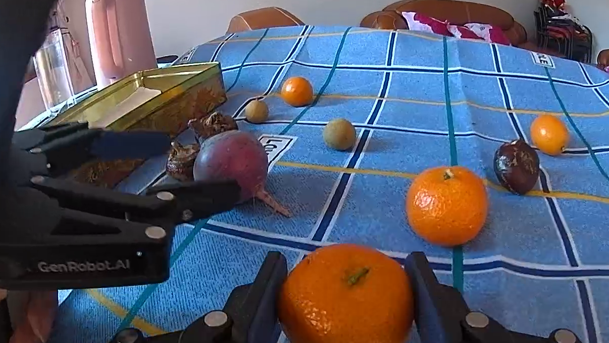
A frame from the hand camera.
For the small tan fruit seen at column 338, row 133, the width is three centimetres.
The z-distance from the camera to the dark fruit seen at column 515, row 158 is nineteen centimetres.
